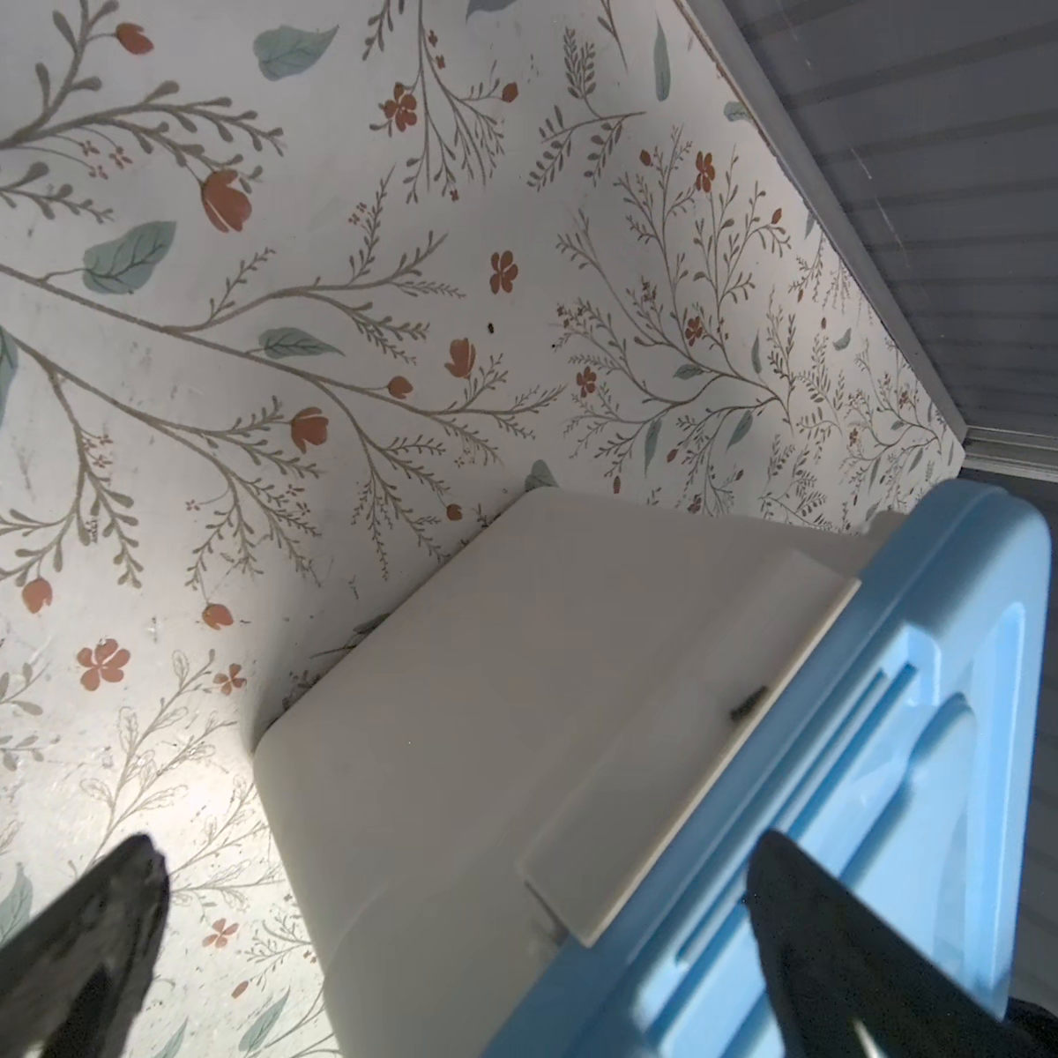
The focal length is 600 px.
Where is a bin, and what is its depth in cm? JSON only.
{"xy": [513, 875], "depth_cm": 13.7}
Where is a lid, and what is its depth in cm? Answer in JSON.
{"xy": [883, 762], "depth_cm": 13.8}
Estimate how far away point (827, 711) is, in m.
0.124
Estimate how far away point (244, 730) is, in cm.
24.2
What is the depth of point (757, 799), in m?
0.117
